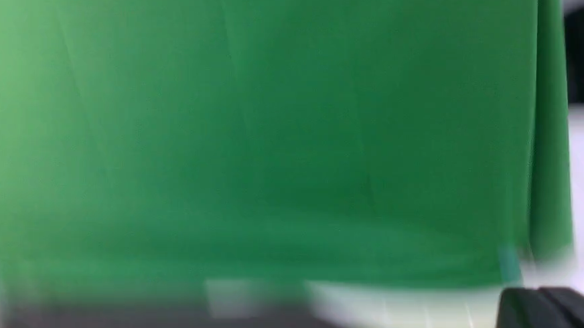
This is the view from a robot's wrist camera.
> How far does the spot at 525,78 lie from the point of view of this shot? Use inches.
approximately 25.7 inches
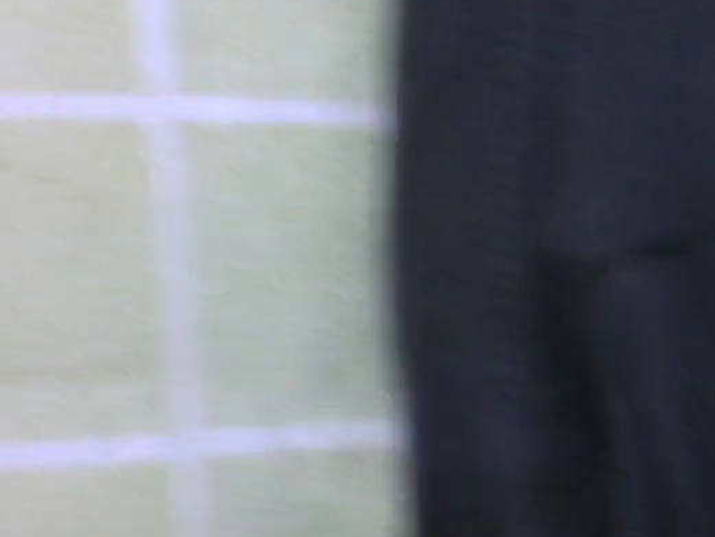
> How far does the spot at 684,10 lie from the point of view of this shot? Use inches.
approximately 5.9 inches
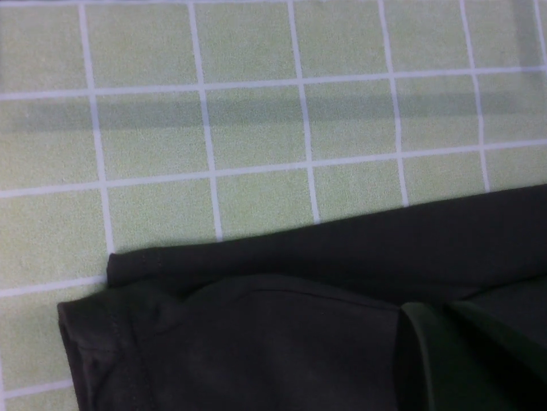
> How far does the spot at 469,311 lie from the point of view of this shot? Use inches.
approximately 4.4 inches
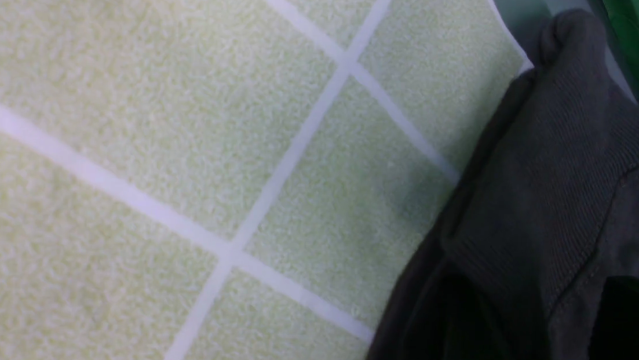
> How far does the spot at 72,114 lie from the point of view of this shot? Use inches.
approximately 2.8 inches
